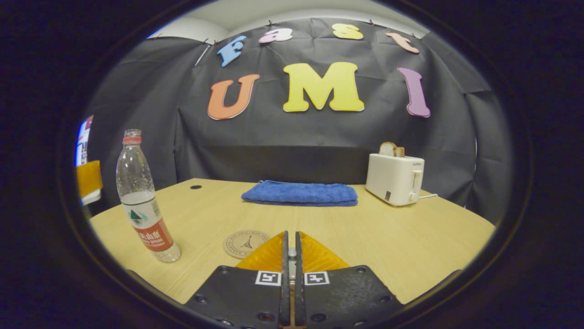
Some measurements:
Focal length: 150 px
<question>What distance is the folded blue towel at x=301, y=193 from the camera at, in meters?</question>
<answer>0.438m</answer>
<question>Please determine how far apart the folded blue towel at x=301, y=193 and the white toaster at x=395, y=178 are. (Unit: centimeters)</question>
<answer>29.4cm</answer>
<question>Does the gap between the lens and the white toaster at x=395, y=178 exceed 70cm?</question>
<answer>No</answer>
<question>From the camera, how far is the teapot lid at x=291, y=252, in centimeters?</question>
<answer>10.1cm</answer>
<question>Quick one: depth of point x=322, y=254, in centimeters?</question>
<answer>9.6cm</answer>
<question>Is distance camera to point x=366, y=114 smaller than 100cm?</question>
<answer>Yes</answer>
